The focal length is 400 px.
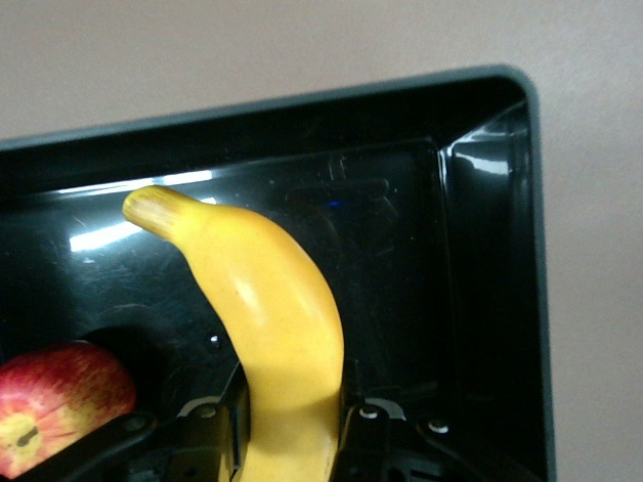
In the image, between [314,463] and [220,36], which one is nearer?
[314,463]

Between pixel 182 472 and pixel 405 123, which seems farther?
pixel 405 123

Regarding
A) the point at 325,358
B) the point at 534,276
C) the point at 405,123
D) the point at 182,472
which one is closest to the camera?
the point at 182,472

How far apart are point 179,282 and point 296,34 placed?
0.164m

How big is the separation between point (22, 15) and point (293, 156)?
18.1 centimetres

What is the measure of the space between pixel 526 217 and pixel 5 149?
20.2 cm

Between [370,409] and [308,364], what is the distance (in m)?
0.024

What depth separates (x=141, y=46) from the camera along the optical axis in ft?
0.767

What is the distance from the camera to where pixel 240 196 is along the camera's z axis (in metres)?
0.240

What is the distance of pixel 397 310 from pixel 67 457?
184 mm

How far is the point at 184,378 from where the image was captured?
25.7 cm

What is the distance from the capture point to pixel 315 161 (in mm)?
234

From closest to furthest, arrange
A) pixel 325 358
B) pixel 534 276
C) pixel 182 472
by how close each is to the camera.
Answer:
pixel 182 472
pixel 325 358
pixel 534 276

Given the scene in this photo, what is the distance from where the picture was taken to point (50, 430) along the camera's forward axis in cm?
19.5

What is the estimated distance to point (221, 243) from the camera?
0.131 m

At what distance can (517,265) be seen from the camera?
0.171m

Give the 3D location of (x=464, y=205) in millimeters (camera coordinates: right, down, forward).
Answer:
(77, -19, 212)

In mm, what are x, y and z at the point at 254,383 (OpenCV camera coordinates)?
(-22, 48, 132)

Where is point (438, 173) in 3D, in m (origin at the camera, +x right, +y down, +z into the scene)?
(0.068, -0.039, 0.231)

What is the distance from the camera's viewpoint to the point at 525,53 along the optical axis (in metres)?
0.221

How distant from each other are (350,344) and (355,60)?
169 millimetres

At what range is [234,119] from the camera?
14.2cm

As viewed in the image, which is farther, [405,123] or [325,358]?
[405,123]
